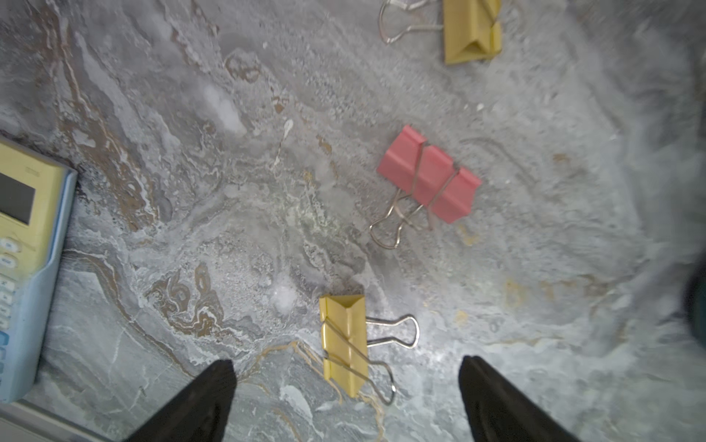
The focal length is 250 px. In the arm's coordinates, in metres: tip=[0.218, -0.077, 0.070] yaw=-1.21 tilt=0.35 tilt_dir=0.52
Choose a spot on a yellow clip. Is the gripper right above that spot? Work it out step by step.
Yellow clip: at (344, 344)
Going straight down, the gripper lands at: (351, 315)
Error right in the image ≈ -0.004 m
Error up in the image ≈ -0.018 m
Image right, in the arm's axes = (cos(yaw), sin(yaw)) = (cos(-1.21), sin(-1.21)) = (0.353, -0.936)
Image up, in the arm's axes = (-sin(yaw), cos(yaw)) = (0.936, 0.353)
Move = error right × image right + error up × image up = -0.004 × (0.353, -0.936) + (-0.018) × (0.936, 0.353) = (-0.018, -0.003) m
Target = tip + move = (0.218, -0.077) + (-0.018, -0.003) = (0.200, -0.080) m
Length of the move = √((-0.018)² + (-0.003)²) = 0.018 m
Lined up (within 0.02 m)? 0.018 < 0.02, so yes
